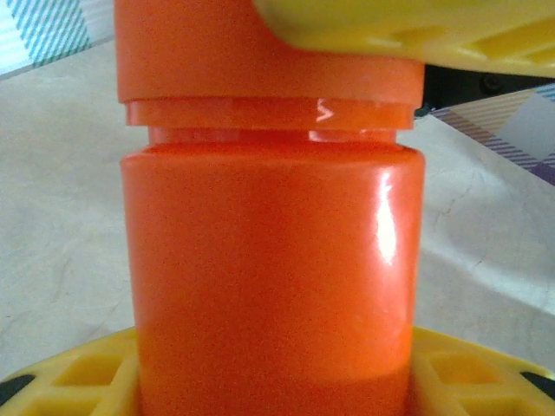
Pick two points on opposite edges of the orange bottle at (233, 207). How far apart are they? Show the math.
True size ≈ 5.1 cm
Edges: (125, 207), (421, 207)
Apparent size = 421 − 125 = 296 px
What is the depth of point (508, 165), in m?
0.527
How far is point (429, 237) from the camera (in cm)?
40.6
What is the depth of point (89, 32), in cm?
48.4
